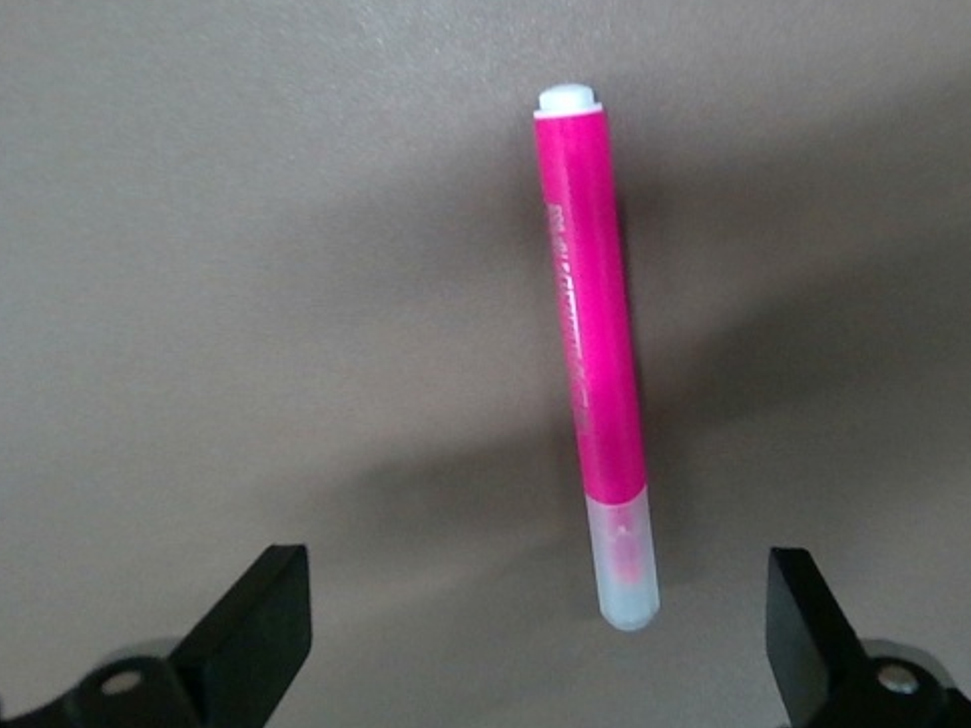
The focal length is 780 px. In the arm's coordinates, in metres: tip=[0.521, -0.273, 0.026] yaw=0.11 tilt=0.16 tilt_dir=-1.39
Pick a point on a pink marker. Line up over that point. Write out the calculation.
Pink marker: at (572, 141)
Where the gripper would land: (546, 490)
Offset right in the image ≈ 0.009 m
Offset up in the image ≈ 0.087 m
Image right, in the arm's axes = (cos(yaw), sin(yaw)) = (cos(0.11), sin(0.11)) = (0.994, 0.110)
Image up, in the arm's axes = (-sin(yaw), cos(yaw)) = (-0.110, 0.994)
Move = offset right · image right + offset up · image up = 0.009 · (0.994, 0.110) + 0.087 · (-0.110, 0.994) = (-0.001, 0.087) m
New position = tip + move = (0.521, -0.273) + (-0.001, 0.087) = (0.520, -0.186) m
Length of the move = √((-0.001)² + 0.087²) = 0.087 m
Lined up already (within 0.02 m)? 0.087 ≥ 0.02, so no
